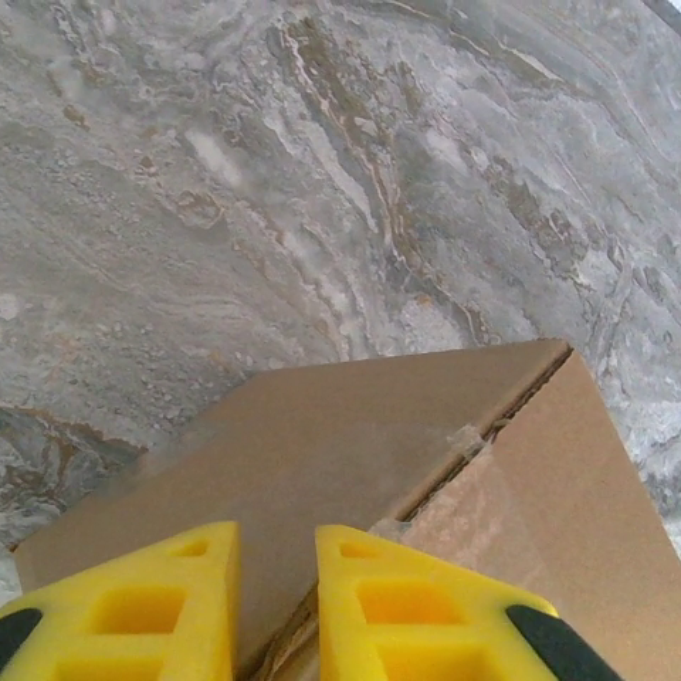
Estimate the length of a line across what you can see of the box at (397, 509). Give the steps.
True size: about 19.1 cm
Edge pixels: (73, 508), (654, 510)
Size in pixels = sqrt((654 - 73)^2 + (510 - 508)^2) = 581 px
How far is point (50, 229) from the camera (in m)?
0.22
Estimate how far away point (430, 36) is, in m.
0.33
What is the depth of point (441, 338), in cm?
33.4
